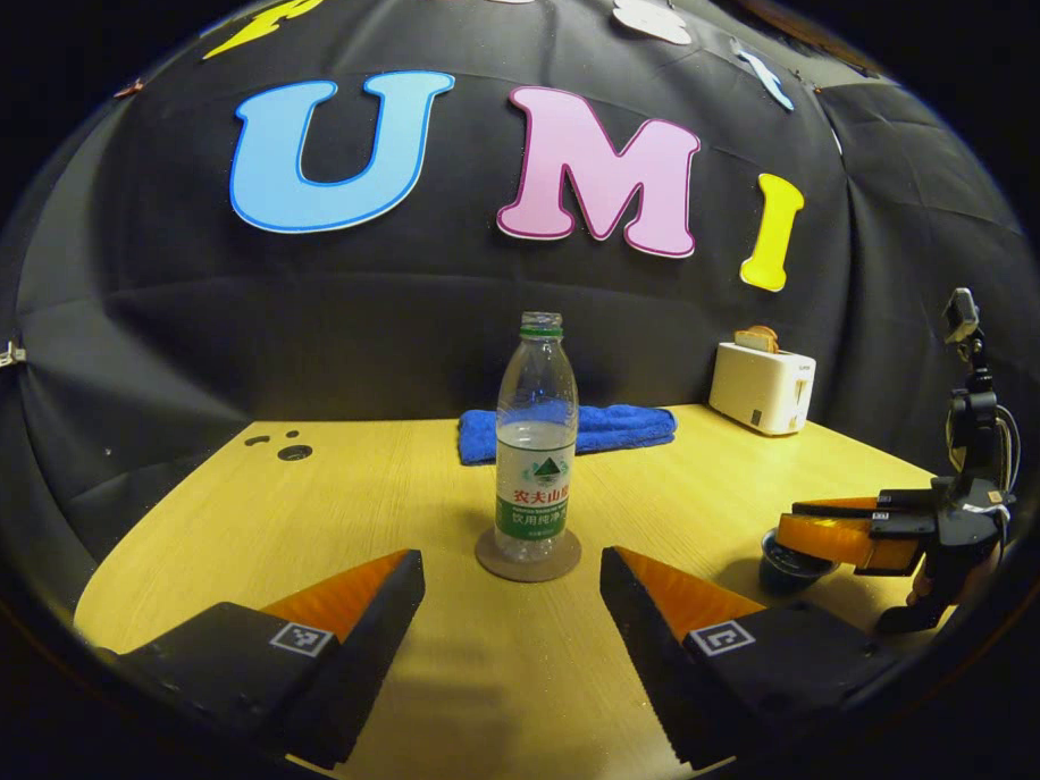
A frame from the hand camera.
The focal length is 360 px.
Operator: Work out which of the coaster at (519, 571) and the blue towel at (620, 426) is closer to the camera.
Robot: coaster
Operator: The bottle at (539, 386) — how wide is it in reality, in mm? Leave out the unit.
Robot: 56
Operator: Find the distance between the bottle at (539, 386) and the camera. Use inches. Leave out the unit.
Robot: 9.6
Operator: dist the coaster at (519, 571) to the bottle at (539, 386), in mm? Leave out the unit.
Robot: 179
